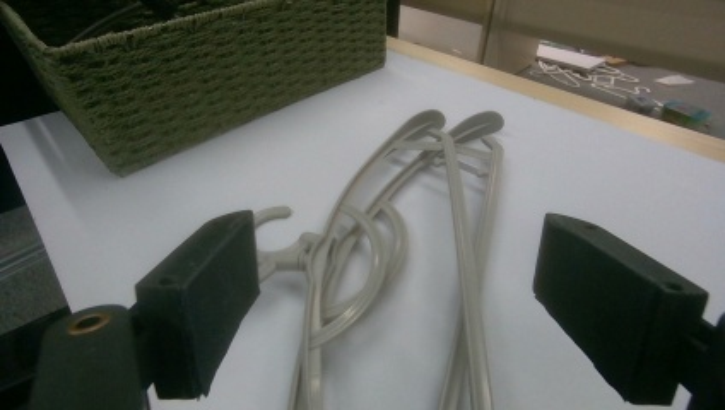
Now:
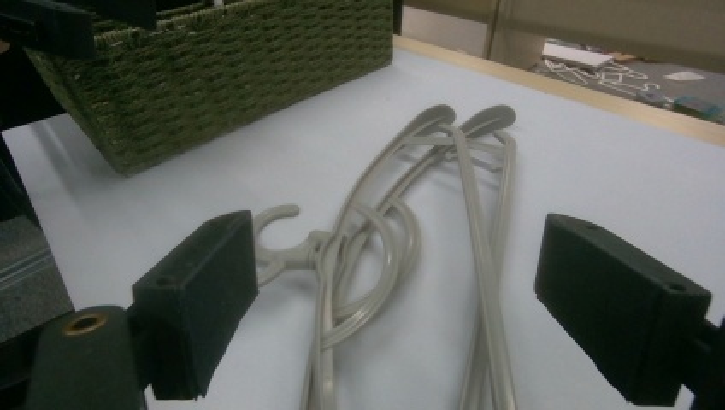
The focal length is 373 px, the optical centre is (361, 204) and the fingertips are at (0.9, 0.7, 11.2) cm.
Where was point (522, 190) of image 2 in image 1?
[507, 194]
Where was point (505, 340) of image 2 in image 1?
[485, 340]
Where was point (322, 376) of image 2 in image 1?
[310, 374]
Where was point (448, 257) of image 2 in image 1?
[434, 259]
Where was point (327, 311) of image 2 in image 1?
[316, 311]
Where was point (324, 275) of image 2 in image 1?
[313, 277]
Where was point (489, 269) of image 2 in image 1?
[472, 270]
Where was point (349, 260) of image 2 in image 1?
[338, 262]
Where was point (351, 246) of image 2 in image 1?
[340, 248]
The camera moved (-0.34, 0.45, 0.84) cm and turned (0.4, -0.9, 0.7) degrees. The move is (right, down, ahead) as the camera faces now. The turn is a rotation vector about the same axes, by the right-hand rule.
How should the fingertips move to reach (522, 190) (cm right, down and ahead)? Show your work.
Match in image 1: (507, 194)
Lens distortion: small
Corrected for the turn = (507, 194) rotated by (-0.4, 0.9, -0.7) degrees = (514, 195)
Parallax in x = 514 − 522 = -8 px, too small to triangulate
Depth ≈ 31.8 cm
Right of the camera = (x − centre x) × depth / focal length = (522 − 361) × 31.8 / 373 = 13.7 cm
Down from the camera = (y − centre y) × depth / focal length = (190 − 204) × 31.8 / 373 = -1.2 cm
From the fingertips = (right, down, depth) − fingertips = (13.7, -1.2, 31.8) − (0.9, 0.7, 11.2) = (12.8, -1.9, 20.6) cm
Between the fingers? no
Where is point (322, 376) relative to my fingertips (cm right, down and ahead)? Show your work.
Match in image 1: (310, 374)
Lens distortion: small
Corrected for the turn = (310, 374) rotated by (-0.4, 0.9, -0.7) degrees = (318, 377)
Parallax in x = 318 − 322 = -4 px, too small to triangulate
Depth ≈ 19.8 cm
Right of the camera = (x − centre x) × depth / focal length = (322 − 361) × 19.8 / 373 = -2.1 cm
Down from the camera = (y − centre y) × depth / focal length = (376 − 204) × 19.8 / 373 = 9.1 cm
From the fingertips = (right, down, depth) − fingertips = (-2.1, 9.1, 19.8) − (0.9, 0.7, 11.2) = (-3.0, 8.4, 8.6) cm
Between the fingers? no
